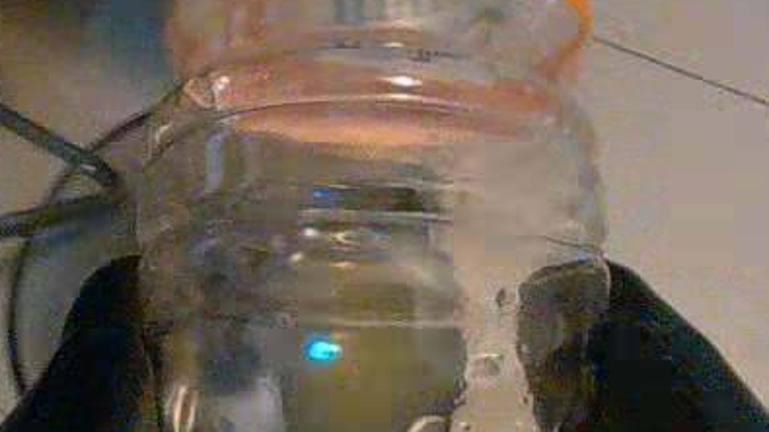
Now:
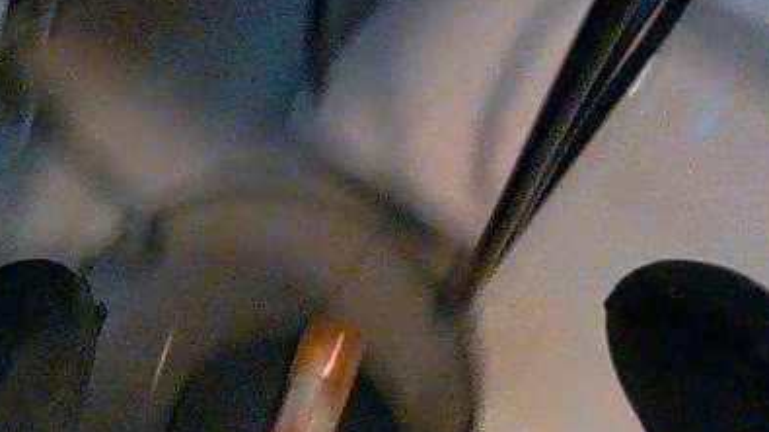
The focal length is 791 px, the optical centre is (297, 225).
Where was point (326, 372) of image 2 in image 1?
hidden
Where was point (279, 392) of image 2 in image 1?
hidden
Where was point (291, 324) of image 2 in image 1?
hidden
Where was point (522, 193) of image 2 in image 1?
hidden
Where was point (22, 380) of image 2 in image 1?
on the gripper
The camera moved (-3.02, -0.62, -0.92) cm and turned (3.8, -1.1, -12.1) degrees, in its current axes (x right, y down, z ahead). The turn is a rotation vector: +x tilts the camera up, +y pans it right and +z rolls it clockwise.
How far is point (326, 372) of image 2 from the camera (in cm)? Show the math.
Same point in image 1: hidden, so can't triangulate
Estimated depth ≈ 64.6 cm
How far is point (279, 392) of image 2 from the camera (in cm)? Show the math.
Same point in image 1: hidden, so can't triangulate
Estimated depth ≈ 65.6 cm
